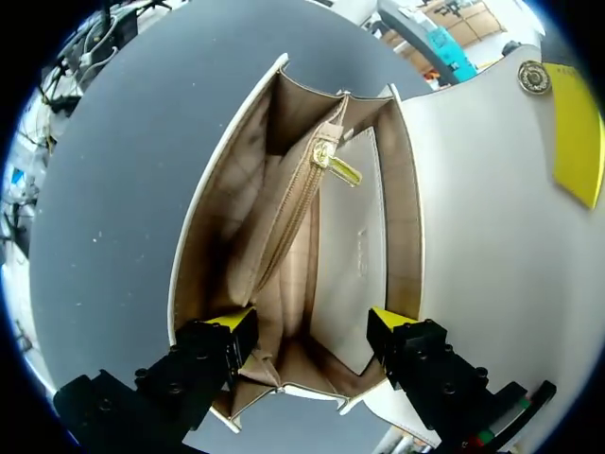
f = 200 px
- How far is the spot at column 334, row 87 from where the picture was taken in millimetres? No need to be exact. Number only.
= 230
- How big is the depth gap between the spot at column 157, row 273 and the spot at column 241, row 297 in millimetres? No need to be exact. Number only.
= 40
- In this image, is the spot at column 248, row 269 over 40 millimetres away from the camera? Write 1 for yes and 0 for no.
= 1
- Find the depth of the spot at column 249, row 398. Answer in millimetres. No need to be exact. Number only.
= 72
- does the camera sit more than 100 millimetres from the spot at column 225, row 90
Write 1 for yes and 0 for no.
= 1
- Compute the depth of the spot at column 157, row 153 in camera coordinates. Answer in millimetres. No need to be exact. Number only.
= 135
